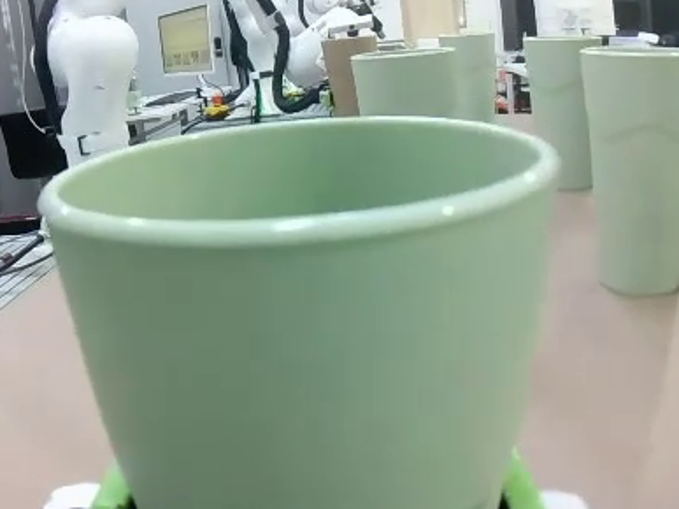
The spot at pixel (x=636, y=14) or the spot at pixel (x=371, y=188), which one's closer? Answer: The spot at pixel (x=371, y=188)
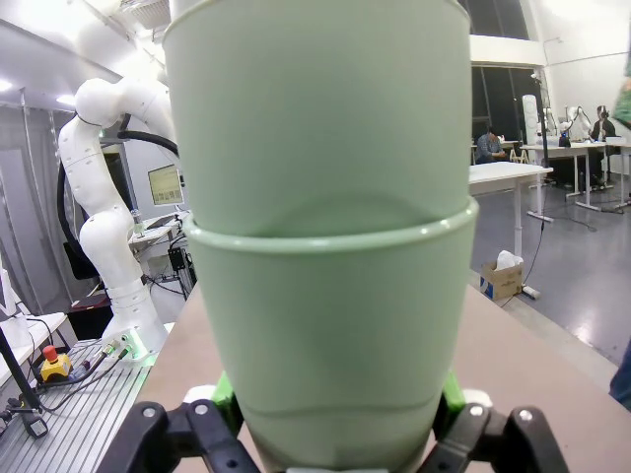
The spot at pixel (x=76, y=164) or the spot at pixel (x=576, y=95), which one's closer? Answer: The spot at pixel (x=76, y=164)
